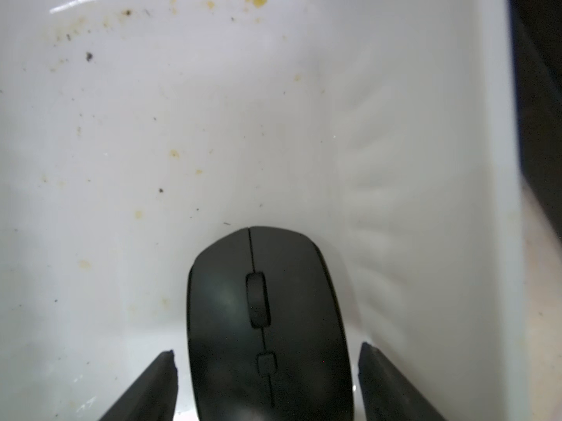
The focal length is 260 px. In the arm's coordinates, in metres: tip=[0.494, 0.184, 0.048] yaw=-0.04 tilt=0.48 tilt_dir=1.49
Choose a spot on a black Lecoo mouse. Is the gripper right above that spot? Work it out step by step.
Black Lecoo mouse: at (266, 310)
Going straight down, the gripper lands at: (267, 364)
Error right in the picture ≈ -0.001 m
Error up in the picture ≈ 0.018 m
Picture right, in the arm's axes = (cos(yaw), sin(yaw)) = (cos(-0.04), sin(-0.04)) = (0.999, -0.040)
Picture up, in the arm's axes = (-sin(yaw), cos(yaw)) = (0.040, 0.999)
Move = error right * picture right + error up * picture up = -0.001 * (0.999, -0.040) + 0.018 * (0.040, 0.999) = (0.000, 0.018) m
Goal = tip + move = (0.494, 0.184) + (0.000, 0.018) = (0.494, 0.202) m
Length of the move = sqrt(0.000^2 + 0.018^2) = 0.018 m
Lined up (within 0.02 m)? 0.018 < 0.02, so yes
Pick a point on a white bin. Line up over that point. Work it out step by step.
White bin: at (98, 148)
Going straight down, the gripper lands at: (267, 364)
Error right in the picture ≈ -0.073 m
Error up in the picture ≈ 0.076 m
Picture right, in the arm's axes = (cos(yaw), sin(yaw)) = (cos(-0.04), sin(-0.04)) = (0.999, -0.040)
Picture up, in the arm's axes = (-sin(yaw), cos(yaw)) = (0.040, 0.999)
Move = error right * picture right + error up * picture up = -0.073 * (0.999, -0.040) + 0.076 * (0.040, 0.999) = (-0.070, 0.079) m
Goal = tip + move = (0.494, 0.184) + (-0.070, 0.079) = (0.424, 0.263) m
Length of the move = sqrt((-0.070)^2 + 0.079^2) = 0.106 m
Lined up to begin with (within 0.02 m)? 0.106 >= 0.02, so no
